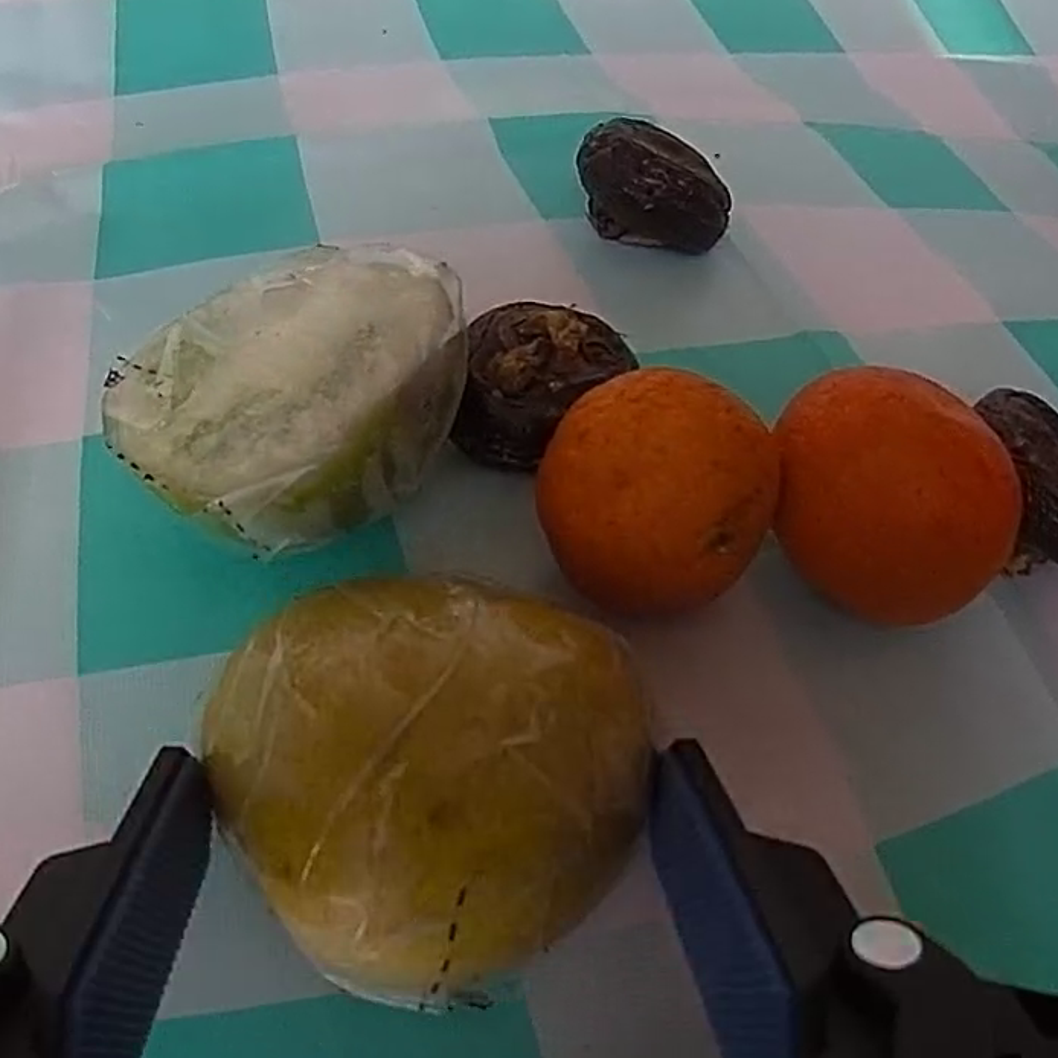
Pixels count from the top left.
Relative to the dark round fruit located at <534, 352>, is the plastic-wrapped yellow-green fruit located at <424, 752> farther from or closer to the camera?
Closer.
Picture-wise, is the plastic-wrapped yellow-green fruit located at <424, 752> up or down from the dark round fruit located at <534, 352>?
Down.
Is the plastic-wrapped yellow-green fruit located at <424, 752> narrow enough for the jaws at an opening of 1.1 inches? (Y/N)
N.
